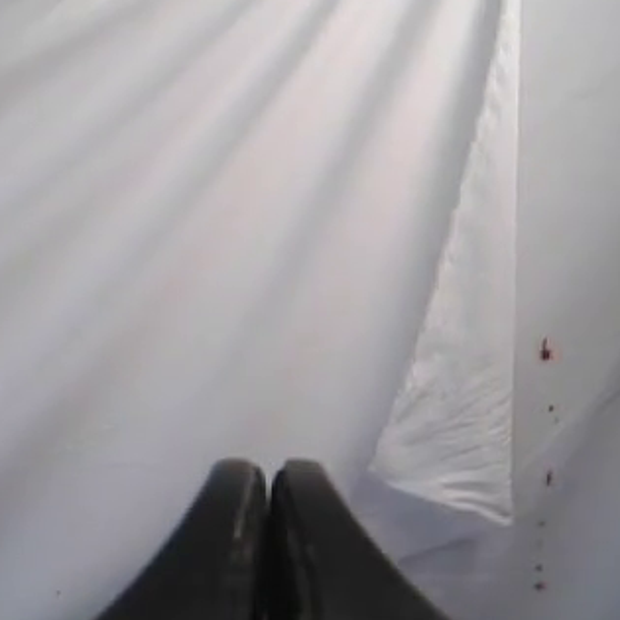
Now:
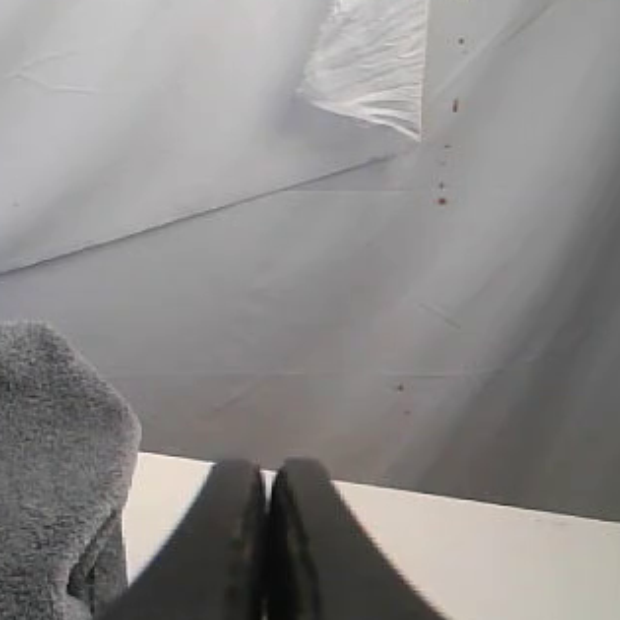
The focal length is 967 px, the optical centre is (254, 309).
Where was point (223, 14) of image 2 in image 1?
[286, 386]
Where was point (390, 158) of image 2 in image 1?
[478, 539]
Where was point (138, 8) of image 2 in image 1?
[196, 381]
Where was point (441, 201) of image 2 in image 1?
[540, 586]
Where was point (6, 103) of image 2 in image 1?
[53, 481]
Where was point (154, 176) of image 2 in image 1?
hidden
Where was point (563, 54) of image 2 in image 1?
out of view
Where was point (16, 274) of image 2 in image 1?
out of view
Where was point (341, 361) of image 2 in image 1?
out of view
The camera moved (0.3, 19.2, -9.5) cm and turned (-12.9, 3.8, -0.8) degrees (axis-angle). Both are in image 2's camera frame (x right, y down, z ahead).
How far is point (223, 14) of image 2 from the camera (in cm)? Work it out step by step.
In image 1: (286, 386)
Lens distortion: small
Without the rotation = (286, 386) rotated by (12.9, -3.8, 0.8) degrees = (222, 167)
Shift in y = 167 - 14 = 153 px
Pixels from centre = 167 - 309 = -142 px
Depth = (focal length * move down - pixels from centre * move ahead) / shift = (967 * 19.2 - (-142) * (-9.5)) / 153 = (18566.4 - 1349) / 153 = 17217.4 / 153 = 112.5 cm
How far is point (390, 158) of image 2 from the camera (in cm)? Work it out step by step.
In image 1: (478, 539)
Lens distortion: small
Without the rotation = (478, 539) rotated by (12.9, -3.8, 0.8) degrees = (404, 318)
Shift in y = 318 - 158 = 160 px
Pixels from centre = 318 - 309 = 9 px
Depth = (focal length * move down - pixels from centre * move ahead) / shift = (967 * 19.2 - 9 * (-9.5)) / 160 = (18566.4 - (-85.5)) / 160 = 18651.9 / 160 = 116.6 cm
